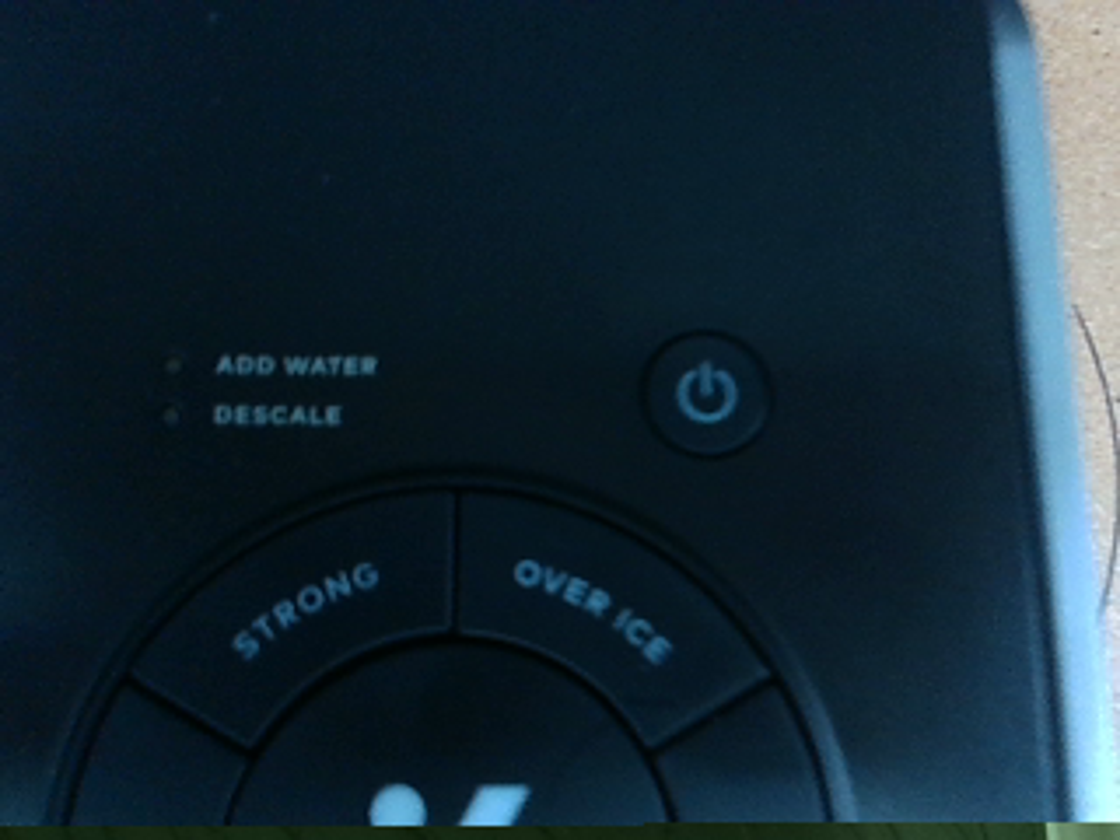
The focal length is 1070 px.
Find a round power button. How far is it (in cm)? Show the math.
Pixel: (705, 383)
Edges: (649, 395), (768, 395)
Apparent span = 768 - 649 = 119 px
True span ≈ 1.1 cm
Depth = focal length · true span / apparent span = 1070 · 1.1 / 119 = 9.9 cm
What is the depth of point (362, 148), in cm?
10.6
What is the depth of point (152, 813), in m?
0.093
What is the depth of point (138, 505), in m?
0.098
